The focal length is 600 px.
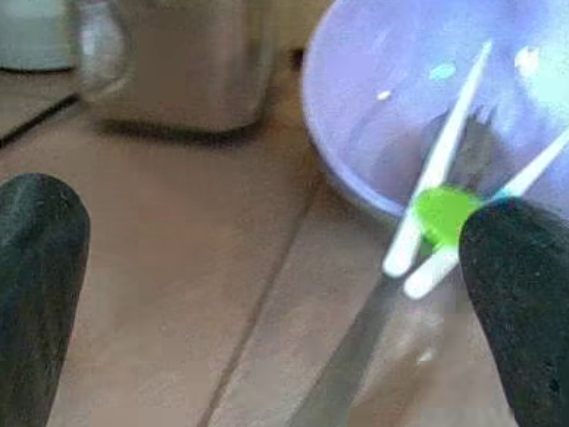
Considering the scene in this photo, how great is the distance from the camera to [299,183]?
1.009ft

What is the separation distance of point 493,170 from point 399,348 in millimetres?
89

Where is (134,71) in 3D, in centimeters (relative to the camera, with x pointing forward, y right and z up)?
(32.1, -8.3, 7.8)

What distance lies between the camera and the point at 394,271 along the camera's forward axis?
187 millimetres

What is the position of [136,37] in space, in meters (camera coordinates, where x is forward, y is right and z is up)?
(0.311, -0.080, 0.094)

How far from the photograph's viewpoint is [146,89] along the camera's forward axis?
1.067 feet

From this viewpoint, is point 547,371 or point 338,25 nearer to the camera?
point 547,371

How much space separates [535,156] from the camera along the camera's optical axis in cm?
27.2

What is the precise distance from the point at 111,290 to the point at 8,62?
0.962 ft

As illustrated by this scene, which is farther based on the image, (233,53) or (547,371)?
(233,53)

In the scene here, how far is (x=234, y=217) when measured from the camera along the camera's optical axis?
280mm

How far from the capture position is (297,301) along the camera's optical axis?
232 millimetres

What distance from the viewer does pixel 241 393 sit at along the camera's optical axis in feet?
0.633

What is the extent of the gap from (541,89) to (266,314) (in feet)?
0.553

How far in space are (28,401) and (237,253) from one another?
0.601 ft

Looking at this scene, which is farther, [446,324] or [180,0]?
[180,0]

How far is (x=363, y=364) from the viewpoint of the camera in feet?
0.674

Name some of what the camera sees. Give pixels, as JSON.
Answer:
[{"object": "green band", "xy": [441, 209]}]
